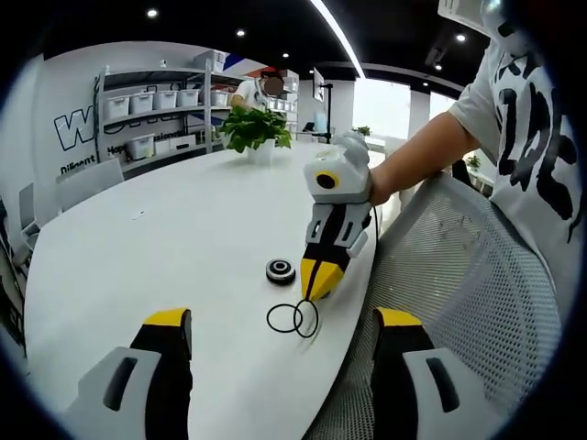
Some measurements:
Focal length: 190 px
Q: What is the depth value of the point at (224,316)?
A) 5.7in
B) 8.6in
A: B) 8.6in
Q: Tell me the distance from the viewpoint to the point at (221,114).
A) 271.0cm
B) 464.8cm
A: A) 271.0cm
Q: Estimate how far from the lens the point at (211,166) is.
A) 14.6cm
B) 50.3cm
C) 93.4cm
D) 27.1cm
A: C) 93.4cm
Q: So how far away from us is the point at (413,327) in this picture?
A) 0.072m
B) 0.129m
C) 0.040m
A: A) 0.072m
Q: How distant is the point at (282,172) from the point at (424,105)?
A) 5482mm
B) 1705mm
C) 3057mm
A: A) 5482mm
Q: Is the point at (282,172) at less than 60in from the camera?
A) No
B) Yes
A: B) Yes
